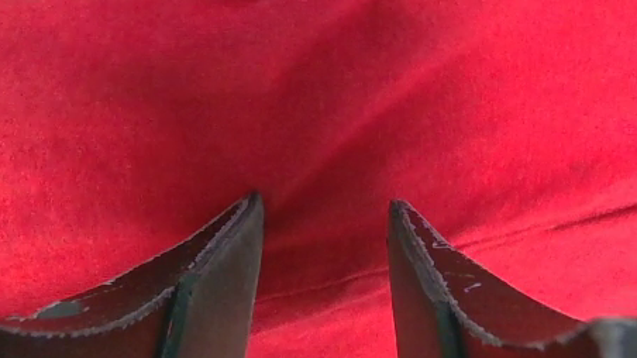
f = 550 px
Tell me if the cloth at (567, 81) is further right than the fingers. (Y/N)
Y
How far is the cloth from me, looking through this camera (millimetres)? Number only.
159
